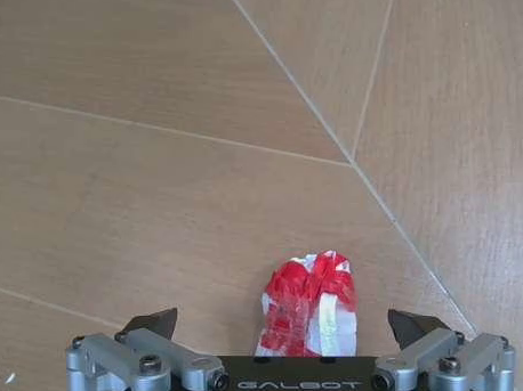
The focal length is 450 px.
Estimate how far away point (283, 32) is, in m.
0.34
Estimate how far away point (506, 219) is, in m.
0.27
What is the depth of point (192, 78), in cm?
33.3
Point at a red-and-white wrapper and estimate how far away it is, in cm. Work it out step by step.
Position in the image: (308, 300)
Opposite edges: (263, 303), (354, 303)
Apparent size = 354 - 263 = 91 px
True size ≈ 4.9 cm
Depth = focal length × true size / apparent size = 450 × 4.9 / 91 = 24.2 cm
